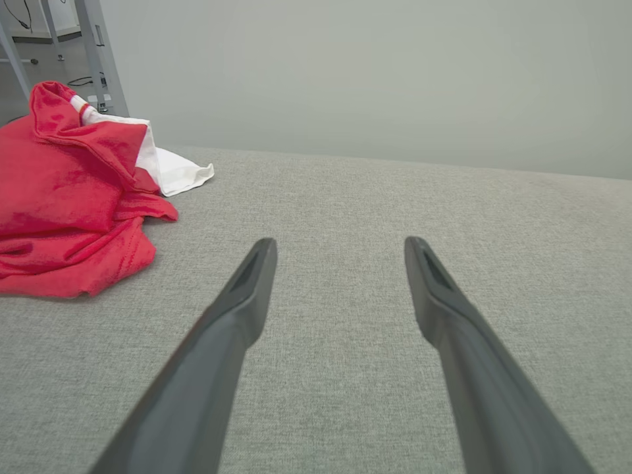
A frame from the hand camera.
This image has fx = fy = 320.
Between the spot at pixel [486, 128] and the spot at pixel [169, 310], the one more in the foreground is the spot at pixel [169, 310].
The estimated depth of the garment seen at [33, 197] from the camera is 0.226m.
The distance between the lens and the spot at pixel [42, 28] is 2.090m.
